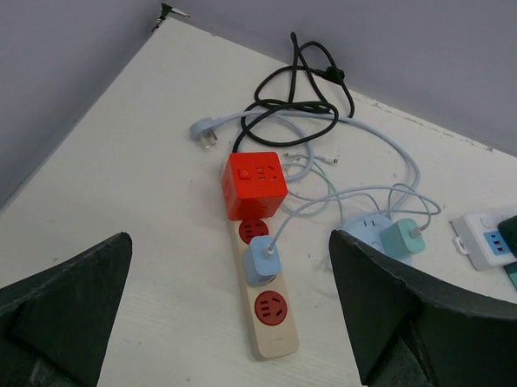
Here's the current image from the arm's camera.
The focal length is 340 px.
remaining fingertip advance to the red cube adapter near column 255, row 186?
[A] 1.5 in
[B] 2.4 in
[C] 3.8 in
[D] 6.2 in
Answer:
[D]
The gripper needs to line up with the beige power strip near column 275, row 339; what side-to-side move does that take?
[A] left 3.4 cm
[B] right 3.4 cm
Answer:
[B]
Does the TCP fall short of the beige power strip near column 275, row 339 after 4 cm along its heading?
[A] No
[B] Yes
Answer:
[A]
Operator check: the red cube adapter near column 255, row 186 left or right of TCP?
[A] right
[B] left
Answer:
[A]
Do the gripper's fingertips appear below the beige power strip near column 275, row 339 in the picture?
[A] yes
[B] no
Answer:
[B]
